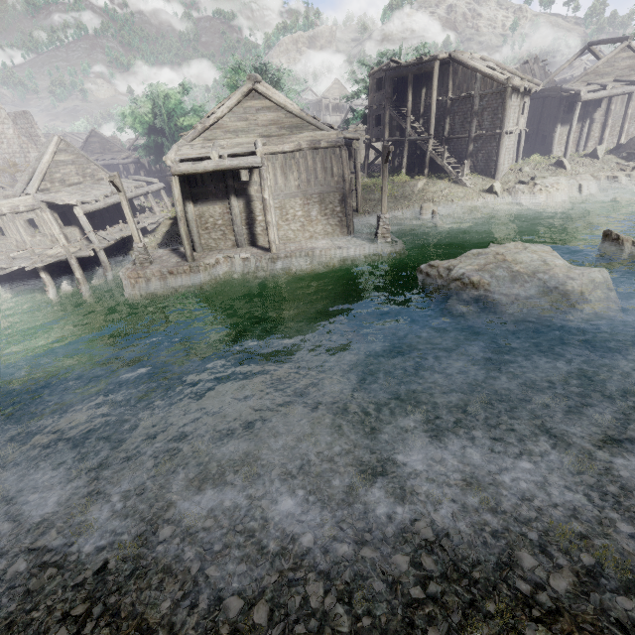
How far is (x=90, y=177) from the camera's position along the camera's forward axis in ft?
77.0

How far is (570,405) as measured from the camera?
7520mm

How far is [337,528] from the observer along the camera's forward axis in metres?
5.27

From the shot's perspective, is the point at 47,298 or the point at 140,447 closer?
the point at 140,447

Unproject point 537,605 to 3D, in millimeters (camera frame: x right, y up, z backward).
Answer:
(2739, -3592, -3957)

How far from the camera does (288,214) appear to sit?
64.8 feet

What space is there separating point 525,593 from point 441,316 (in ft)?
30.7

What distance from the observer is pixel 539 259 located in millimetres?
12680

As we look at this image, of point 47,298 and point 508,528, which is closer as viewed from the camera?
point 508,528

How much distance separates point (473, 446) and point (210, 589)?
5.37 meters

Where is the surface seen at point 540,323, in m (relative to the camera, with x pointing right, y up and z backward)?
(7.80, -0.23, -11.12)

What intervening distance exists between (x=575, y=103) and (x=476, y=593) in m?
37.0

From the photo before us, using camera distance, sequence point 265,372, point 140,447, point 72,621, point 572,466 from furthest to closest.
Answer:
1. point 265,372
2. point 140,447
3. point 572,466
4. point 72,621

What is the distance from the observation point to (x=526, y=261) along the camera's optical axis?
12711 millimetres

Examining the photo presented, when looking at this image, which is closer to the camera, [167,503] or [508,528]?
[508,528]

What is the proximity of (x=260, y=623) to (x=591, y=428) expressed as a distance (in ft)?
23.9

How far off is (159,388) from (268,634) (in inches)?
310

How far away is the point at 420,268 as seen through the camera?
13562 mm

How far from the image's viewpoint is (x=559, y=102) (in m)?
28.4

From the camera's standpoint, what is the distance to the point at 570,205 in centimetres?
2211

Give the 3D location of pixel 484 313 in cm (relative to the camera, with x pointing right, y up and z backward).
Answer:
(613, 16, -1163)

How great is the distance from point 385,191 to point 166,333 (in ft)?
44.6

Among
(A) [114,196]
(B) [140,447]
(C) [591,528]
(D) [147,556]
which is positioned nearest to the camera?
(C) [591,528]
